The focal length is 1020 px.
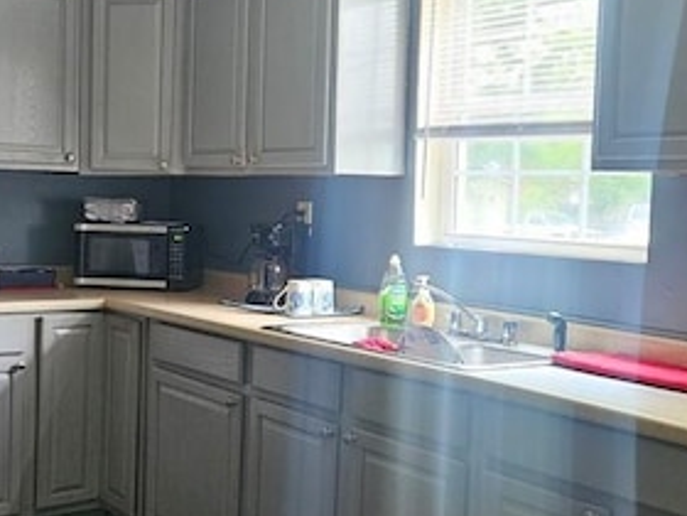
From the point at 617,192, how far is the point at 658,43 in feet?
1.98

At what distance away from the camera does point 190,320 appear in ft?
10.7

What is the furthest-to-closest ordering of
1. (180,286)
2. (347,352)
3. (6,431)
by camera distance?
(180,286) > (6,431) > (347,352)

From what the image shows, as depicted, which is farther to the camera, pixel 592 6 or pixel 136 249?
pixel 136 249

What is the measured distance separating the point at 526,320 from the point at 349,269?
845mm

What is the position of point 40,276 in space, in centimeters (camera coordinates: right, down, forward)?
(-125, 8, 412)

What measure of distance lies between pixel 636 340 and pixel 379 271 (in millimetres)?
1041

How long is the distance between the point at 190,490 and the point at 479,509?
4.12 ft

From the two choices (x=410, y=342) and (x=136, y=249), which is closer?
(x=410, y=342)

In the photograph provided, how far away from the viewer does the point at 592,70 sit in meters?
2.90

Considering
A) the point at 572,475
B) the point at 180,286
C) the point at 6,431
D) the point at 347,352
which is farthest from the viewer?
the point at 180,286

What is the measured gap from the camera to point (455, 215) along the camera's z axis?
3.40m

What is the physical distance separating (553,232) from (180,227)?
163 cm

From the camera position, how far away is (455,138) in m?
3.32

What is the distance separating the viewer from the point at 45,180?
4.25 meters

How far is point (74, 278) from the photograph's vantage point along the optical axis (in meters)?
4.22

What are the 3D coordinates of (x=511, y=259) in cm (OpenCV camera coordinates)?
(49, 0, 313)

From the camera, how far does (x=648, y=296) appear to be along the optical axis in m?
2.77

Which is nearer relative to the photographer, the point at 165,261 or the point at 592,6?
the point at 592,6

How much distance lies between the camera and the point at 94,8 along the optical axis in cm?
401

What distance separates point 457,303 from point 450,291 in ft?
0.43

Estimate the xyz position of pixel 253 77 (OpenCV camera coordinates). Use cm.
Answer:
(-32, -64, 363)

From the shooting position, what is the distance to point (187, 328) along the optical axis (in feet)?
10.8
